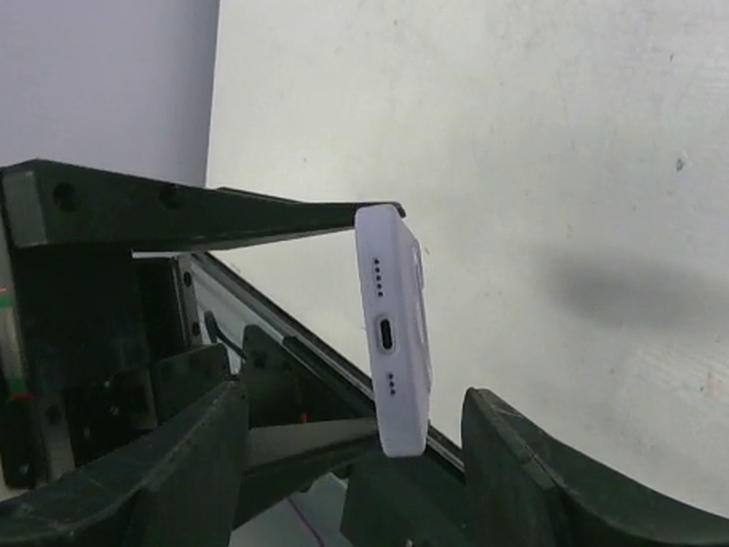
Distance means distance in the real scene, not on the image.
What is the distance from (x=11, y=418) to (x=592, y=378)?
28.9cm

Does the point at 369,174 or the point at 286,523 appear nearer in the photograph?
the point at 369,174

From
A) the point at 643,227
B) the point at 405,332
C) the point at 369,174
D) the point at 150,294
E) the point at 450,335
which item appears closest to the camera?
the point at 405,332

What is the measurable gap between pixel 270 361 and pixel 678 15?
1.456 ft

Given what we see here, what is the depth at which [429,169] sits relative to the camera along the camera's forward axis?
1.452ft

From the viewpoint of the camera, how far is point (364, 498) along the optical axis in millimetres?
528

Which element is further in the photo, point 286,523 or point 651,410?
point 286,523

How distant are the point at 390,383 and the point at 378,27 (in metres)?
0.369

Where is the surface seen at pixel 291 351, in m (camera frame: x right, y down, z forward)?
(-0.070, 0.075, 0.596)

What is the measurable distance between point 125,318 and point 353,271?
13.10 inches

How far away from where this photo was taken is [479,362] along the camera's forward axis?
41.8 centimetres

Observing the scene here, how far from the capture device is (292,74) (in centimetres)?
57.3

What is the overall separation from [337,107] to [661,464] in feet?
1.171

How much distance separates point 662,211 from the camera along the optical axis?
12.37 inches

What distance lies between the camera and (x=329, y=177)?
1.770 feet

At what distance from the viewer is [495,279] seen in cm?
40.2

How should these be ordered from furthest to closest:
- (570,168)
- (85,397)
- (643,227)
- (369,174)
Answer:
(369,174) → (570,168) → (643,227) → (85,397)

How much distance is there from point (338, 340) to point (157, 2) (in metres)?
0.424

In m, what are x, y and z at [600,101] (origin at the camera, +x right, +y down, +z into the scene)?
(0.126, -0.091, 0.338)

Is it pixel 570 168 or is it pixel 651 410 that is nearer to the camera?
pixel 651 410

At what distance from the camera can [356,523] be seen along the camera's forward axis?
539mm

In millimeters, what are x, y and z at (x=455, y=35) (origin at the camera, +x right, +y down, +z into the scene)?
(59, -153, 416)

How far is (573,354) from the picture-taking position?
359 millimetres
